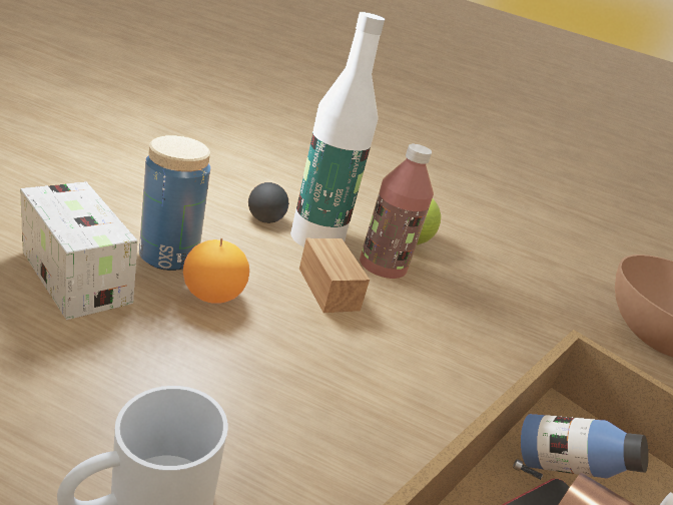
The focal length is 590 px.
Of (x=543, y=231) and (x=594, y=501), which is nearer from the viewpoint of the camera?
(x=594, y=501)

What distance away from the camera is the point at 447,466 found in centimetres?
43.8

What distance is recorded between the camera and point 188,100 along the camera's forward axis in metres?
1.190

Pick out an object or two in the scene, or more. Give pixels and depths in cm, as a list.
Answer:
- bottle (341, 142): 72.4 cm
- ball (268, 202): 80.2 cm

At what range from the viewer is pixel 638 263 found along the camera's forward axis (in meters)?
0.854

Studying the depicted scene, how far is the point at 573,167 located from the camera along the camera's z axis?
141.1 centimetres

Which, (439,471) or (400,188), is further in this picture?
(400,188)

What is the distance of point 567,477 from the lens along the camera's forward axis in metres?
0.550

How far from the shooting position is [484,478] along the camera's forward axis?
52.7 cm

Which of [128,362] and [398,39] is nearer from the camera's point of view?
[128,362]

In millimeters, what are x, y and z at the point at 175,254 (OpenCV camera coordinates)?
(-181, 2, 674)

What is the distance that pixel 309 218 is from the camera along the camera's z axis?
783 mm

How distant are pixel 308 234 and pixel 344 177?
0.095 m

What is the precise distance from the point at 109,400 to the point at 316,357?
20.5cm

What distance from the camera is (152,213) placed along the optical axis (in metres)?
0.650

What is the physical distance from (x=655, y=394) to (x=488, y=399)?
0.534 feet

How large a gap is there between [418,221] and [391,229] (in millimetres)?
36

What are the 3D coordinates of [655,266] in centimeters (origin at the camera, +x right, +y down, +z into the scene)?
(46.7, 2.0, 86.2)
